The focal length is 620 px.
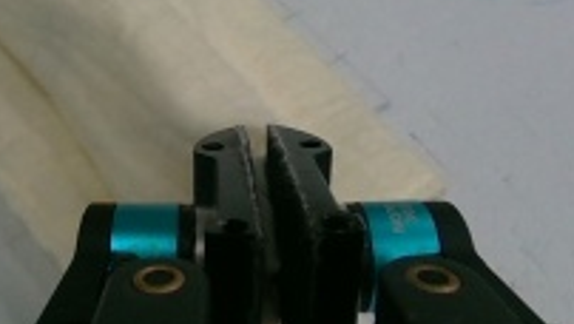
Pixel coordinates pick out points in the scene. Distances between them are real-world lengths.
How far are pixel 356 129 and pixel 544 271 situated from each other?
5.7 centimetres

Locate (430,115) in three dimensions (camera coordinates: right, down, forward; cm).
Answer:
(3.9, -1.3, 17.9)

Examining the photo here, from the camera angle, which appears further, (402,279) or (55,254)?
(55,254)

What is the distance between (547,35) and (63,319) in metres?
0.19

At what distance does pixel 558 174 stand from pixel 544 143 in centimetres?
1.0

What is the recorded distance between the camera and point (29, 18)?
0.13 metres

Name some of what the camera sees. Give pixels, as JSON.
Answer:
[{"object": "cloth", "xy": [61, 4]}]

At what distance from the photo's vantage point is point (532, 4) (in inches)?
8.66

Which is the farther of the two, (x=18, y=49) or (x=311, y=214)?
(x=18, y=49)

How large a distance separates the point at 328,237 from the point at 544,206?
112 millimetres

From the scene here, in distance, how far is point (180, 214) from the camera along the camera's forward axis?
83 mm

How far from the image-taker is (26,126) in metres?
0.13

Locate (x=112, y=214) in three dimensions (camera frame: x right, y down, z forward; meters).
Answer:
(-0.024, 0.007, 0.082)

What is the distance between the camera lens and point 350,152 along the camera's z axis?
142 mm

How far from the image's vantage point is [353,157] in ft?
0.46

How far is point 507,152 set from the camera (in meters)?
0.18

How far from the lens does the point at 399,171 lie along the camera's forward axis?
14.1 centimetres

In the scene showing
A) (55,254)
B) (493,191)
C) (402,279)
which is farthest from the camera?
(493,191)
